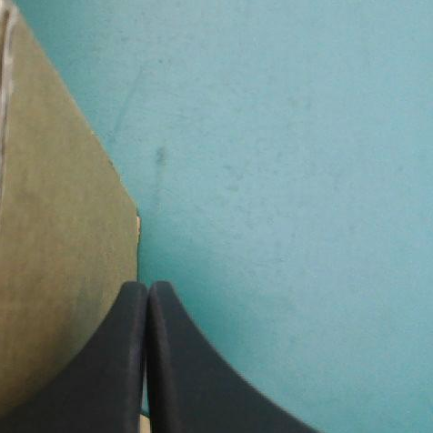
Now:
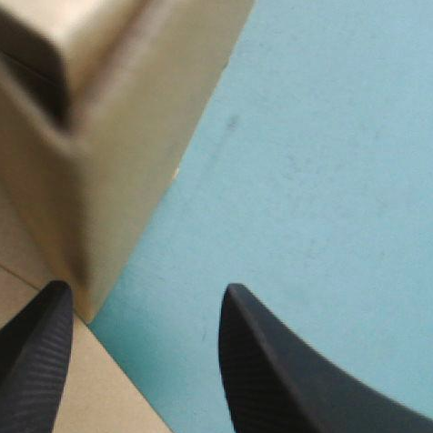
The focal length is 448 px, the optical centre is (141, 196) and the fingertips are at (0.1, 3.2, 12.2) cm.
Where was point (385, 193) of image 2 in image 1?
[336, 163]
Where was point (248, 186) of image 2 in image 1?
[197, 215]
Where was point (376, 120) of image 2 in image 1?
[301, 87]
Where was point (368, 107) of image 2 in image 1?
[290, 77]
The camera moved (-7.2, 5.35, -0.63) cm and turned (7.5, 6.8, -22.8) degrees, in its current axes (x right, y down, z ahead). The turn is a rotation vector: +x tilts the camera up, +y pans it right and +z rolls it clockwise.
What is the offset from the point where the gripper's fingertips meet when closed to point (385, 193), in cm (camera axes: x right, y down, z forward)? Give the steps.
In image 1: (336, 163)
Lens distortion: small
Without the rotation = (336, 163) rotated by (-7.5, -6.8, 22.8) degrees = (265, 286)
Parallax in x = 265 - 385 = -120 px
Pixels from centre = 265 - 141 = 124 px
Depth = (focal length * move right - pixels from centre * move ahead) / parallax = (448 * (-7.2) - 124 * (-0.63)) / (-120) = (-3225.6 - (-78.12)) / (-120) = -3147.48 / (-120) = 26.2 cm
Right of the camera ≈ 14.1 cm
Down from the camera ≈ -0.2 cm
From the fingertips = (right, down, depth) - fingertips = (14.1, -0.2, 26.2) - (0.1, 3.2, 12.2) = (14.0, -3.4, 14.0) cm
Between the fingers? no
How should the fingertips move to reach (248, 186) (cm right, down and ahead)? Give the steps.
In image 1: (197, 215)
Lens distortion: small
Without the rotation = (197, 215) rotated by (-7.5, -6.8, 22.8) degrees = (122, 283)
Parallax in x = 122 - 248 = -126 px
Pixels from centre = 122 - 141 = -19 px
Depth = (focal length * move right - pixels from centre * move ahead) / parallax = (448 * (-7.2) - (-19) * (-0.63)) / (-126) = (-3225.6 - 11.97) / (-126) = -3237.57 / (-126) = 25.7 cm
Right of the camera = (x - centre x) * depth / focal length = (248 - 141) * 25.7 / 448 = 6.1 cm
Down from the camera = (y - centre y) * depth / focal length = (186 - 196) * 25.7 / 448 = -0.6 cm
From the fingertips = (right, down, depth) - fingertips = (6.1, -0.6, 25.7) - (0.1, 3.2, 12.2) = (6.0, -3.8, 13.5) cm
Between the fingers? no
